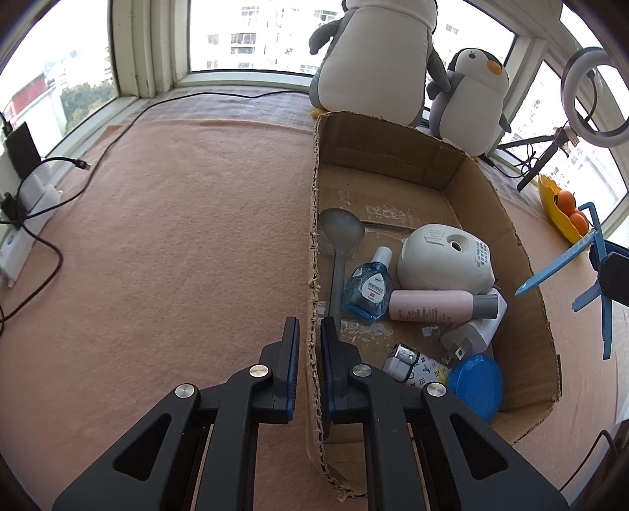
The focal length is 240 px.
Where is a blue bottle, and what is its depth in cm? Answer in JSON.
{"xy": [369, 289], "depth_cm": 14.5}
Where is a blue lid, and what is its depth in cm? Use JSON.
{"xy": [477, 385], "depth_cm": 10.7}
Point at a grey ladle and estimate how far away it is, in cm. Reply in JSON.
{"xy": [339, 236], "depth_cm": 17.8}
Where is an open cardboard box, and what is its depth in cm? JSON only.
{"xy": [479, 189], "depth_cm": 19.0}
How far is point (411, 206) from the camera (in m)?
0.220
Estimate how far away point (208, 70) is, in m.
0.355
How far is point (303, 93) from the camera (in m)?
0.369
